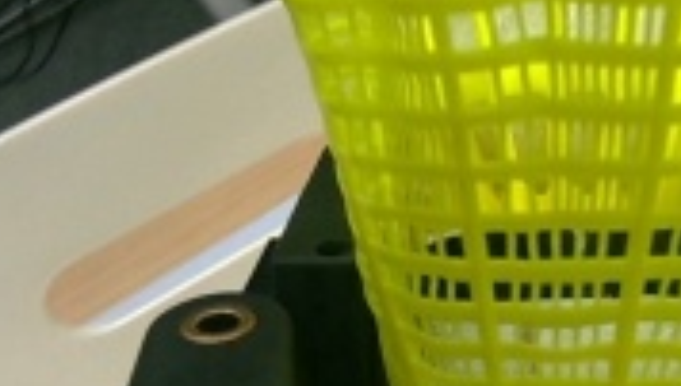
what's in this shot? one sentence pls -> A close-up of a yellow-green plastic basket on the right, next to a black part with a brass-coloured ring around a hole, with a pale surface with a rounded slot behind them.
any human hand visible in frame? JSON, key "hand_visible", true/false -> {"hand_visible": false}
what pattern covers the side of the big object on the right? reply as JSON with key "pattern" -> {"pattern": "grid of rectangular openings"}
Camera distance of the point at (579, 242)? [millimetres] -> 65
